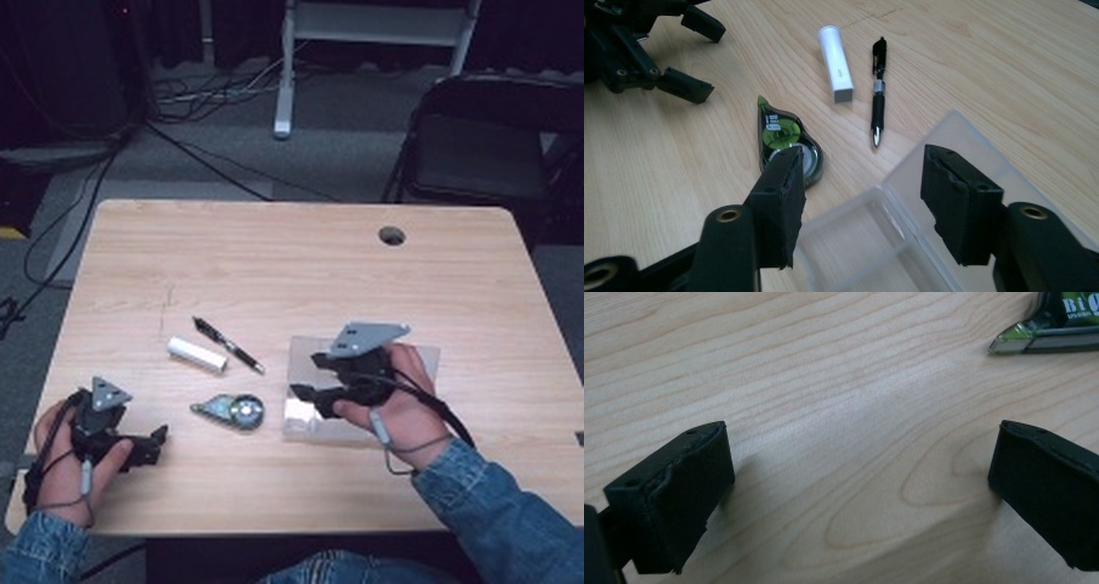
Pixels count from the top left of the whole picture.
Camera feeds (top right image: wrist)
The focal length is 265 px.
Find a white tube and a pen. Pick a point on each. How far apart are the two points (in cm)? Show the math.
White tube: at (837, 60), depth: about 25.6 cm
Pen: at (878, 92), depth: about 24.9 cm
Offset in the image plane: about 5.1 cm
Depth offset = 25.6 - 24.9 = 0.7 cm
Straight-line distance = sqrt(offset in the image plane^2 + depth offset^2) = sqrt(5.1^2 + 0.7^2) = 5.1 cm
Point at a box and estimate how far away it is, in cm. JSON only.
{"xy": [900, 242], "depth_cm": 18.5}
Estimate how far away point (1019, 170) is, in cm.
21.6
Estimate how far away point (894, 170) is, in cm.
21.5
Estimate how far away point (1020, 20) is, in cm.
33.2
